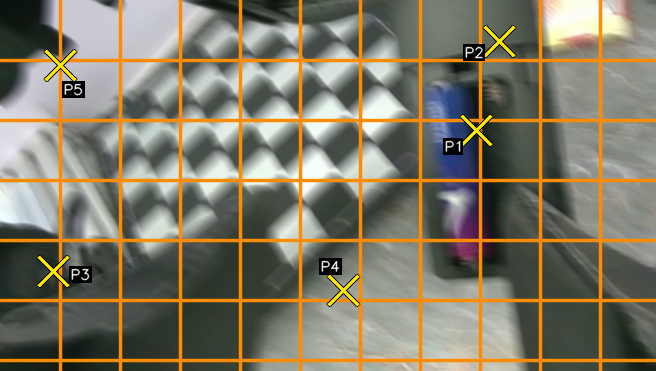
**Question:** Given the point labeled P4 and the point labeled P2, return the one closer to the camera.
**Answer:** the point labeled P2

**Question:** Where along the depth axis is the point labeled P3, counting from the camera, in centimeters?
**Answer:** 46.3 centimeters

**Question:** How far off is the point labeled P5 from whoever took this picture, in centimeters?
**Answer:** 72.1 centimeters

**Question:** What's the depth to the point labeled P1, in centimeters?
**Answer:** 15.6 centimeters

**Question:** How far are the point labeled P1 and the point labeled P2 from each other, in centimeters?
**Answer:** 2.4 centimeters

